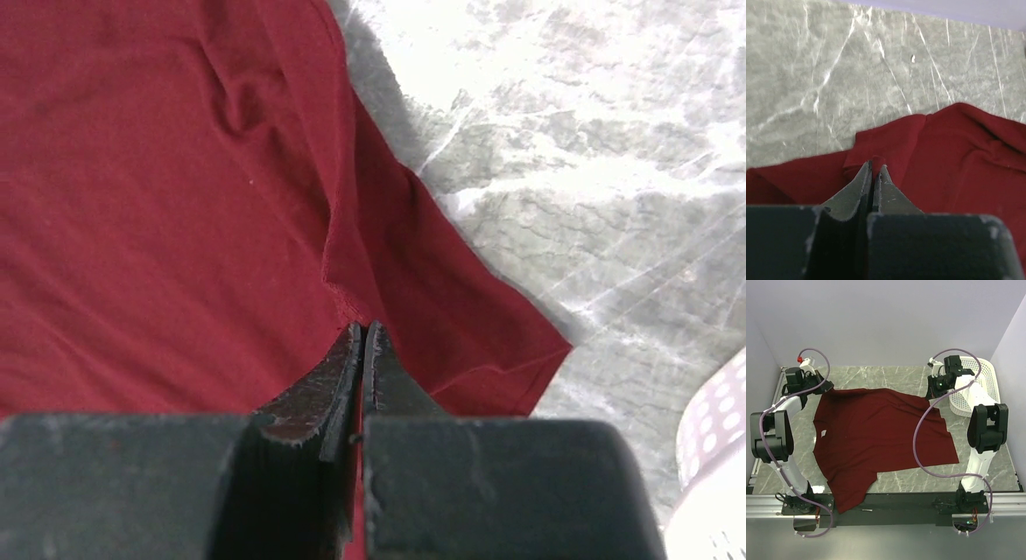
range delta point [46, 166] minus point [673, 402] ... 0.078 metres.
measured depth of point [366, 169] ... 0.222 metres.
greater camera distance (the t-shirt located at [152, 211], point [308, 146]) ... The t-shirt located at [152, 211].
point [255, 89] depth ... 0.232 metres.
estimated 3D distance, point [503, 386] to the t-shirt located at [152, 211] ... 0.233 metres.
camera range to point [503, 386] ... 0.239 metres.
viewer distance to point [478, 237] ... 0.230 metres.
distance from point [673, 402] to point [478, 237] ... 0.125 metres.
